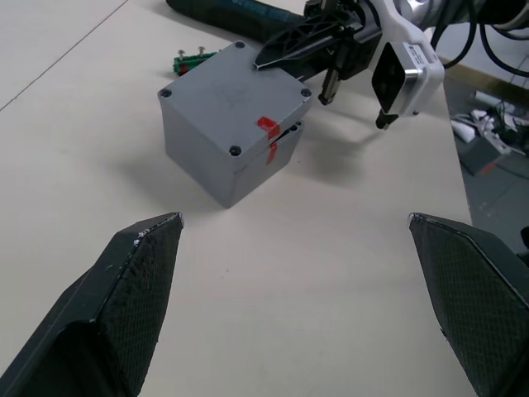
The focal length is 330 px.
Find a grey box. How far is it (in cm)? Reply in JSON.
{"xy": [232, 115], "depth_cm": 20.5}
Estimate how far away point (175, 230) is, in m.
0.097
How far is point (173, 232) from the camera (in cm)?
9.4
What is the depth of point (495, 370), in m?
0.063
